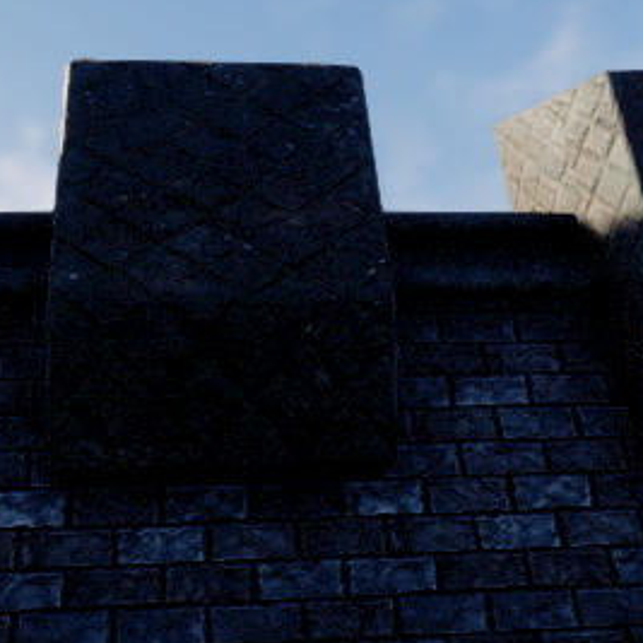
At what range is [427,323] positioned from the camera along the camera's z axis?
3707 mm

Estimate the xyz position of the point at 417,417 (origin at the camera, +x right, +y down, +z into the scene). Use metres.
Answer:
(0.41, 0.41, 3.54)

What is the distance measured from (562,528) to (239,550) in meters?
1.37

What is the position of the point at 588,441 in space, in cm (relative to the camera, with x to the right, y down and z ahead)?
(117, 52, 365)

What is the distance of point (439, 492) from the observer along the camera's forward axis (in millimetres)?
3441

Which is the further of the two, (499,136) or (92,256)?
(499,136)

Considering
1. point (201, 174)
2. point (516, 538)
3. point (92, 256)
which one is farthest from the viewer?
point (516, 538)

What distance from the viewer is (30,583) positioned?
3.01m

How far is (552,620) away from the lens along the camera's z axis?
3.35 meters

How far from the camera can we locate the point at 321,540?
3.28 metres

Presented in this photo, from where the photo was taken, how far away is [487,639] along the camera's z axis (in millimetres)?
3275

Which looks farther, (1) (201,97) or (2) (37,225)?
(2) (37,225)

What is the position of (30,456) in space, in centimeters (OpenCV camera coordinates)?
(-122, 55, 317)

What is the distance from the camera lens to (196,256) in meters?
3.04

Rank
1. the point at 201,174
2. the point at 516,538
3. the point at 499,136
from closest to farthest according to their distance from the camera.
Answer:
the point at 201,174 → the point at 516,538 → the point at 499,136

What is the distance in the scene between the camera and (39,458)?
10.4 feet

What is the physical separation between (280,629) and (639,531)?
62.7 inches

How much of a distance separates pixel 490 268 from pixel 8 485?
2392mm

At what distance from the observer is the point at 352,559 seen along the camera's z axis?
3.28m

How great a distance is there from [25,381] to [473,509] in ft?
6.53

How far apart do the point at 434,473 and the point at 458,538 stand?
272 millimetres

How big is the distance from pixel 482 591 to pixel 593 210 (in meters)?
1.88
